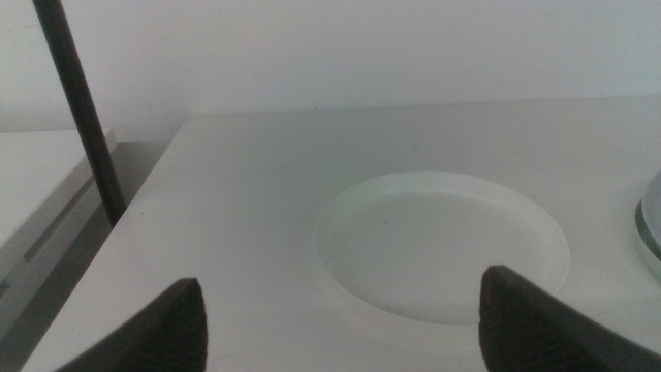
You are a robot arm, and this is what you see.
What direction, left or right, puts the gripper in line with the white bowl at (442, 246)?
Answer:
right
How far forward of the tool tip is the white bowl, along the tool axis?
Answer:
23.5 centimeters
